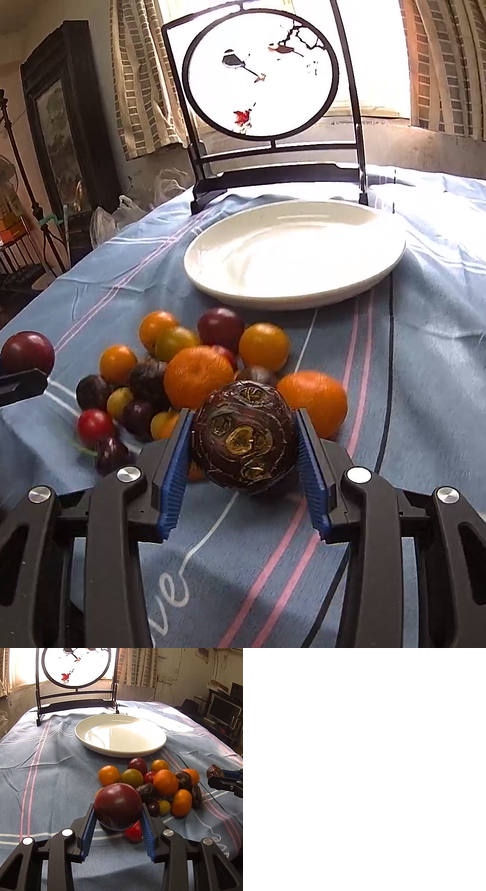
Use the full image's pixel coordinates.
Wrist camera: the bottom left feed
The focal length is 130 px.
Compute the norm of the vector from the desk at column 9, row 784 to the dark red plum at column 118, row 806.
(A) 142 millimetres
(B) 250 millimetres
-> (B) 250 millimetres
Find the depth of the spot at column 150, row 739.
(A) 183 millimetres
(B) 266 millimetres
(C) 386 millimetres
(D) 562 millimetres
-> (C) 386 millimetres
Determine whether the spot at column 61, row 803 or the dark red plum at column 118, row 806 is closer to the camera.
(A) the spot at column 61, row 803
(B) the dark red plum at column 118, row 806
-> (B) the dark red plum at column 118, row 806
